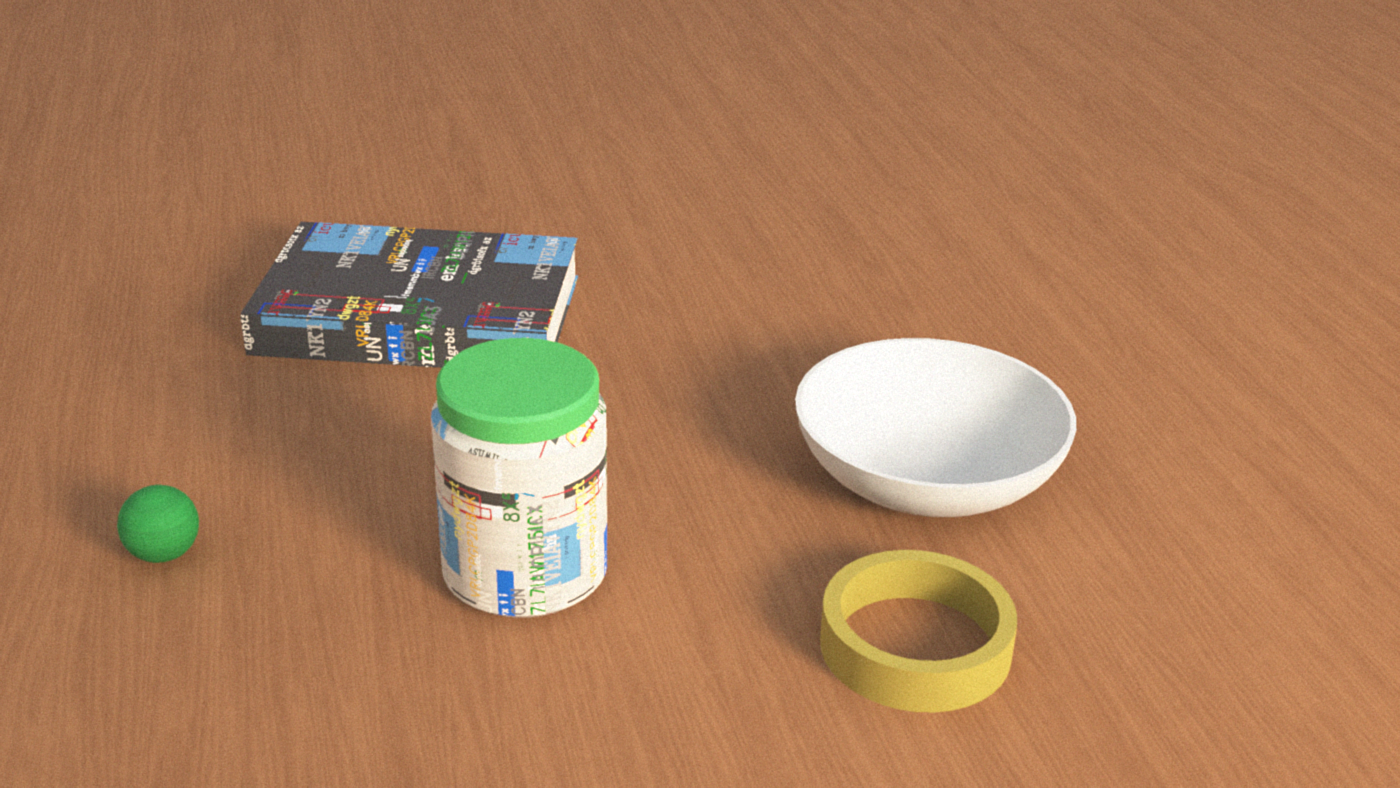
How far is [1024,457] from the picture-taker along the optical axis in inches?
36.80

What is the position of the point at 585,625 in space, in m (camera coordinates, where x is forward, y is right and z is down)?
(0.821, -0.056, 0.114)

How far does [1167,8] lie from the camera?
164.2cm

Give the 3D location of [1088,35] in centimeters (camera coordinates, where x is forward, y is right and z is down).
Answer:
(156.9, 36.5, -33.7)

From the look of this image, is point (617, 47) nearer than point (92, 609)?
No

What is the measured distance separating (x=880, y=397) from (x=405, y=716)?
13.88 inches

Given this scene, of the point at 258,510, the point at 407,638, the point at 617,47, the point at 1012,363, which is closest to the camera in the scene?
the point at 407,638

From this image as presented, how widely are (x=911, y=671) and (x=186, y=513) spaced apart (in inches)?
14.59

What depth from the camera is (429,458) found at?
0.942m

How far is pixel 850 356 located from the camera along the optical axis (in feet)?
3.175

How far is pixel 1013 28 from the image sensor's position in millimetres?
1581

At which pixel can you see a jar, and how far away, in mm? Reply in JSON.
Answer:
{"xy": [521, 476], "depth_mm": 773}

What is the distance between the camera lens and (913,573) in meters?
0.837

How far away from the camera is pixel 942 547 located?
882mm

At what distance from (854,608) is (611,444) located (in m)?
0.195

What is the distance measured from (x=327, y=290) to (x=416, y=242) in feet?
0.272

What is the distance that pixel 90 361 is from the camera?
1.023 meters

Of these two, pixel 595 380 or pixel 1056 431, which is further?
pixel 1056 431
